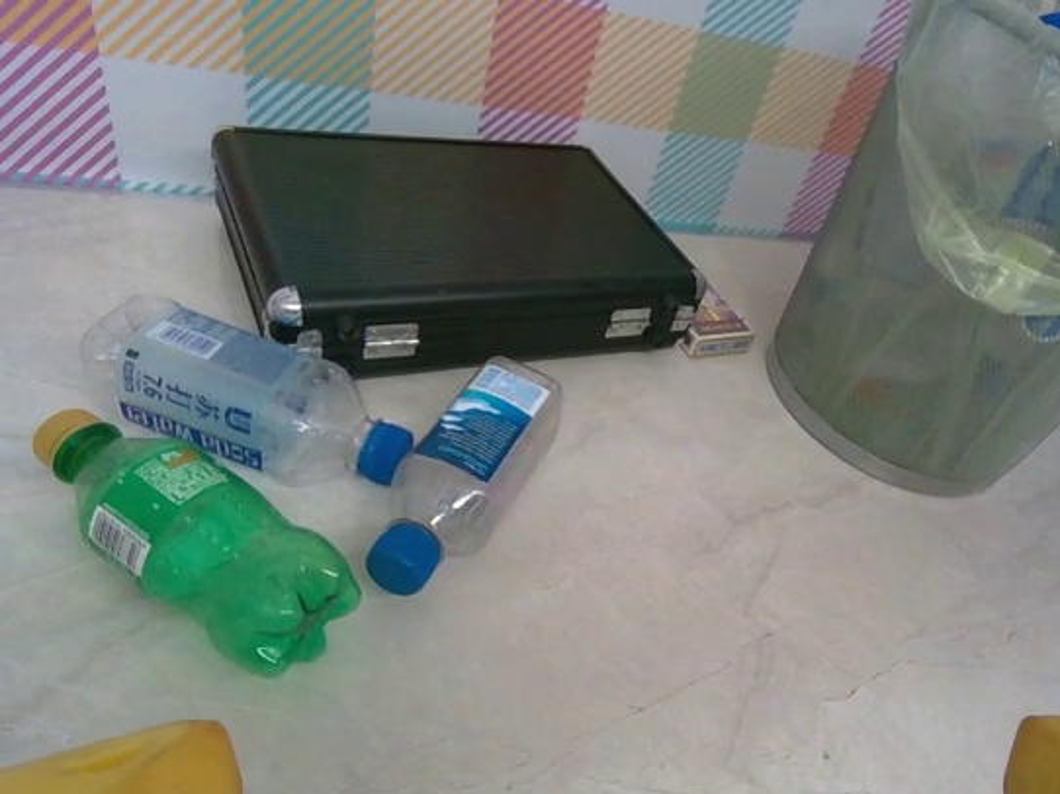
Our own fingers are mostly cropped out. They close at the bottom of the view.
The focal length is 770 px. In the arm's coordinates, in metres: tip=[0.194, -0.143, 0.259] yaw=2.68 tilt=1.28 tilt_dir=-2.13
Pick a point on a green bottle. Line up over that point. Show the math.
Green bottle: pixel (167, 513)
Where the gripper would land: below the picture
Gap right in the picture ~ -0.133 m
Gap up in the picture ~ 0.172 m
Picture right, in the arm's axes = (cos(yaw), sin(yaw)) = (cos(2.68), sin(2.68)) = (-0.895, 0.445)
Picture up, in the arm's axes = (-sin(yaw), cos(yaw)) = (-0.445, -0.895)
Move = gap right * picture right + gap up * picture up = -0.133 * (-0.895, 0.445) + 0.172 * (-0.445, -0.895) = (0.042, -0.213) m
New position = tip + move = (0.194, -0.143) + (0.042, -0.213) = (0.236, -0.356) m
Distance to move = sqrt(0.042**2 + (-0.213)**2) = 0.217 m
Already lined up (within 0.02 m)? 0.217 >= 0.02, so no
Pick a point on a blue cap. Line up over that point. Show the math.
Blue cap: pixel (405, 556)
Where the gripper would land: below the picture
Gap right in the picture ~ -0.037 m
Gap up in the picture ~ 0.185 m
Picture right, in the arm's axes = (cos(yaw), sin(yaw)) = (cos(2.68), sin(2.68)) = (-0.895, 0.445)
Picture up, in the arm's axes = (-sin(yaw), cos(yaw)) = (-0.445, -0.895)
Move = gap right * picture right + gap up * picture up = -0.037 * (-0.895, 0.445) + 0.185 * (-0.445, -0.895) = (-0.049, -0.182) m
New position = tip + move = (0.194, -0.143) + (-0.049, -0.182) = (0.145, -0.325) m
Distance to move = sqrt((-0.049)**2 + (-0.182)**2) = 0.188 m
Already lined up (within 0.02 m)? 0.188 >= 0.02, so no
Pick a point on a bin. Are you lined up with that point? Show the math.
Bin: pixel (1045, 190)
Where the gripper would land: below the picture
Gap right in the picture ~ 0.234 m
Gap up in the picture ~ 0.336 m
Picture right, in the arm's axes = (cos(yaw), sin(yaw)) = (cos(2.68), sin(2.68)) = (-0.895, 0.445)
Picture up, in the arm's axes = (-sin(yaw), cos(yaw)) = (-0.445, -0.895)
Move = gap right * picture right + gap up * picture up = 0.234 * (-0.895, 0.445) + 0.336 * (-0.445, -0.895) = (-0.359, -0.197) m
New position = tip + move = (0.194, -0.143) + (-0.359, -0.197) = (-0.165, -0.340) m
Distance to move = sqrt((-0.359)**2 + (-0.197)**2) = 0.409 m
Lined up (within 0.02 m)? 0.409 >= 0.02, so no
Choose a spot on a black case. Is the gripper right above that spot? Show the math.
Black case: pixel (394, 255)
Where the gripper would land: below the picture
Gap right in the picture ~ -0.086 m
Gap up in the picture ~ 0.386 m
Picture right, in the arm's axes = (cos(yaw), sin(yaw)) = (cos(2.68), sin(2.68)) = (-0.895, 0.445)
Picture up, in the arm's axes = (-sin(yaw), cos(yaw)) = (-0.445, -0.895)
Move = gap right * picture right + gap up * picture up = -0.086 * (-0.895, 0.445) + 0.386 * (-0.445, -0.895) = (-0.095, -0.384) m
New position = tip + move = (0.194, -0.143) + (-0.095, -0.384) = (0.099, -0.527) m
Distance to move = sqrt((-0.095)**2 + (-0.384)**2) = 0.396 m
Lined up (within 0.02 m)? 0.396 >= 0.02, so no
